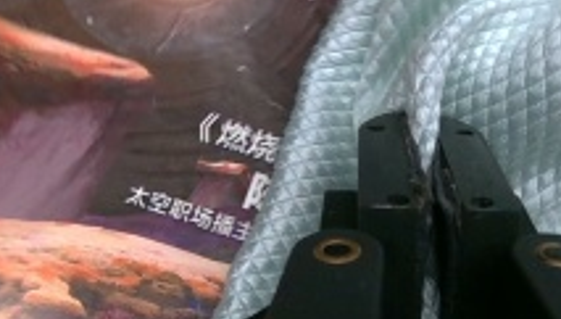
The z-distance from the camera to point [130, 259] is 11.9 cm.
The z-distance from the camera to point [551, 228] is 9.7 cm.
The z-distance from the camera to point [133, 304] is 11.7 cm.
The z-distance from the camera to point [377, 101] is 10.6 cm.
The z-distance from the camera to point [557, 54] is 8.8 cm.
